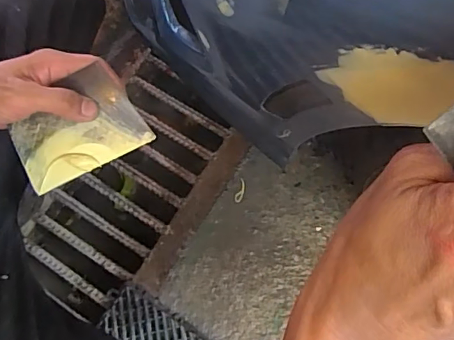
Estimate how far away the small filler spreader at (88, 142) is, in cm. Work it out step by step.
Opposite edges: (17, 154), (129, 99)
Physical size ≈ 11.6 cm
Size in the image = √((129 - 17)² + (154 - 99)²) = 125 px
Focal length ≈ 470 px
Distance = focal length × physical size / size in the image = 470 × 11.6 / 125 = 43.6 cm
